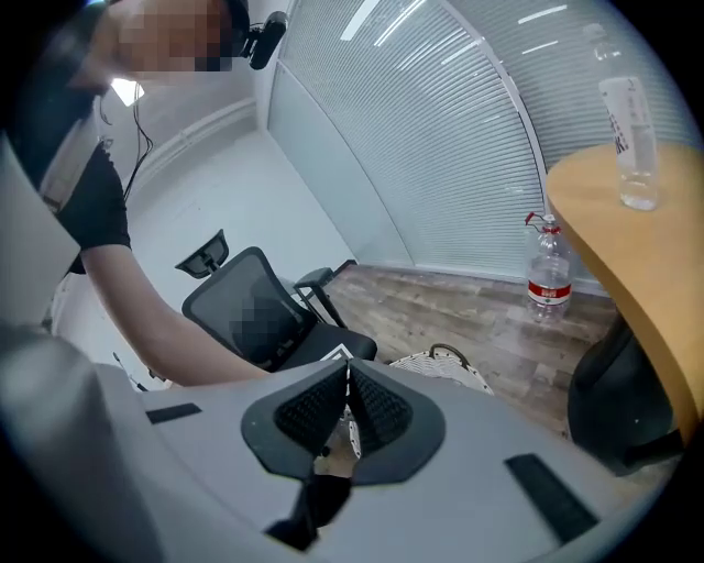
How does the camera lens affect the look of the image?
The wide fisheye lens bends straight lines and leaves dark, rounded corners.
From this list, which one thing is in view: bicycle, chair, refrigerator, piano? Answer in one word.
Chair
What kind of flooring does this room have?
The floor has a greyish-brown wood-plank look.
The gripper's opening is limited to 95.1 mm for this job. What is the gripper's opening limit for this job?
The gripper's opening limit is 95.1 mm.
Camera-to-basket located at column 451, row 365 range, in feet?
about 1.4 ft
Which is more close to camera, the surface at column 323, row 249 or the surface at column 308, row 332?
the surface at column 308, row 332
